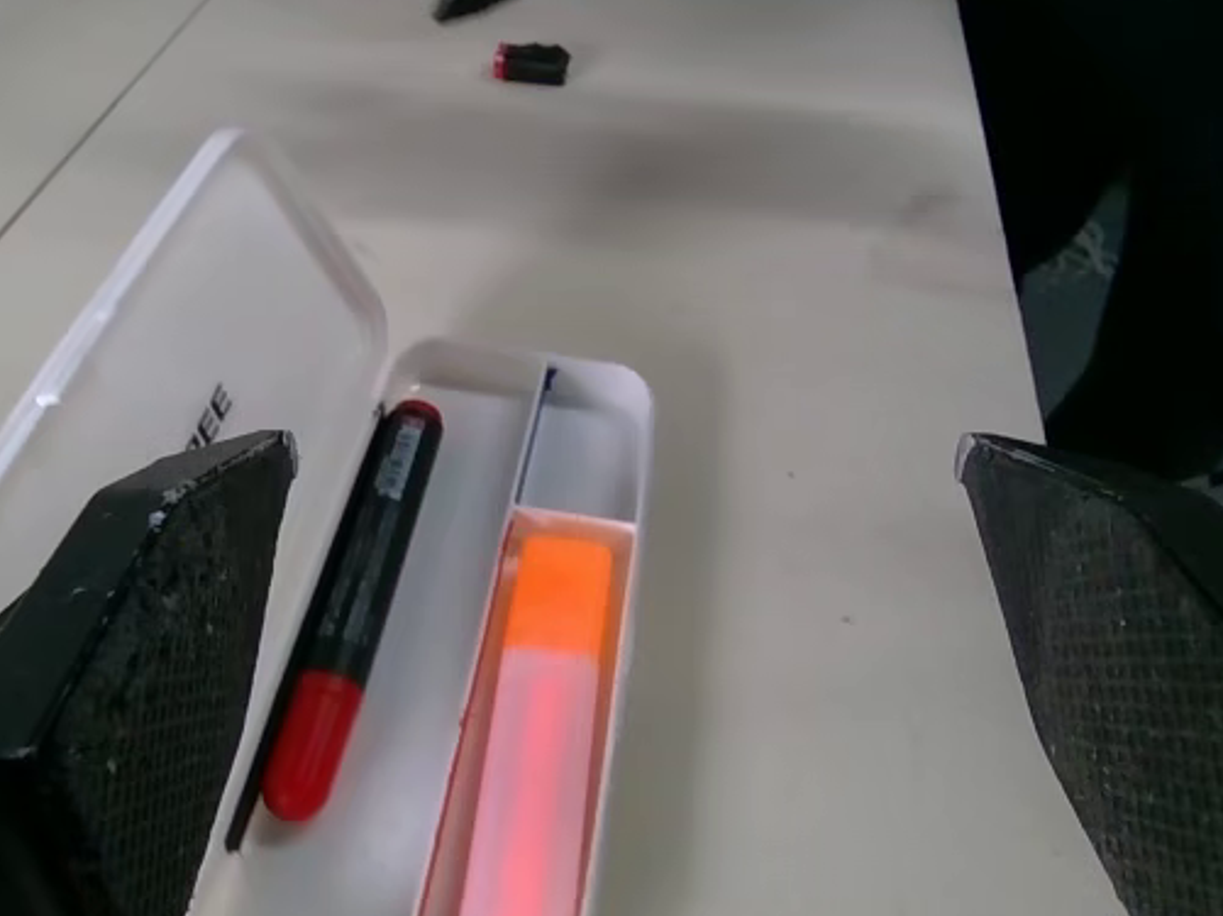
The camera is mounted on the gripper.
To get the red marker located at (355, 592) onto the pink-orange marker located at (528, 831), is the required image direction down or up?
Down.
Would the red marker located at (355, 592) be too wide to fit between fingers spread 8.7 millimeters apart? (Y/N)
Y.
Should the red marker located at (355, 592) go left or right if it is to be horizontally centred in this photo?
Right.
